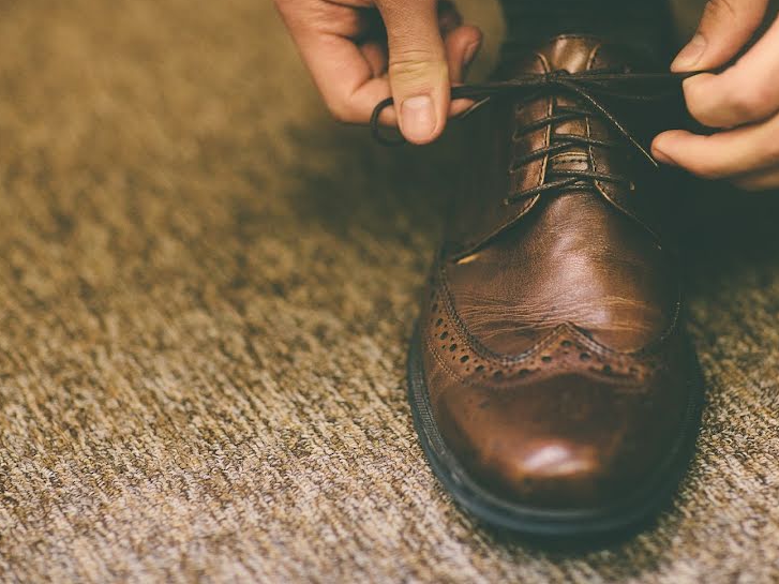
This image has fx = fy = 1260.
Question: Could you tell me the width of the brown leather shoe near (x=558, y=319)? I need it in cm. A rough figure will do. Digits only.
Answer: 10

Question: Give me the range from the camera to the shoelace near (x=575, y=88). I need it in cm. A rough figure will do. Digits only.
Answer: 51

Question: Distance of the brown leather shoe near (x=558, y=319) relative to the shoelace near (x=575, y=88)? I need it in cm. A rough figure will do. Digits only.
Answer: 10

Question: What's the camera depth reading for the brown leather shoe near (x=558, y=319)? I need it in cm. A rough figure will do. Digits only.
Answer: 48

